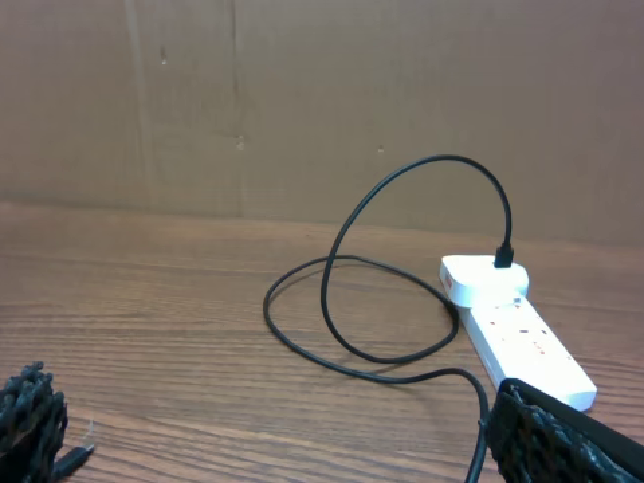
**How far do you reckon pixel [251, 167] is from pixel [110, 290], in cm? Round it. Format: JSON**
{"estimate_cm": 26}

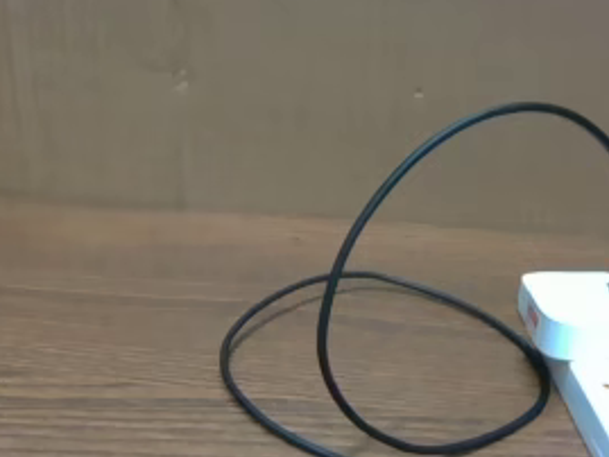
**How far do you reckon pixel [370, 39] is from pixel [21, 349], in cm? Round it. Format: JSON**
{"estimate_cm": 34}

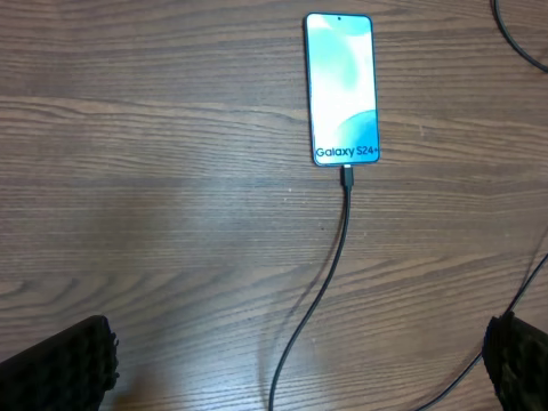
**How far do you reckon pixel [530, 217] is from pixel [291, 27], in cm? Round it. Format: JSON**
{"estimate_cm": 38}

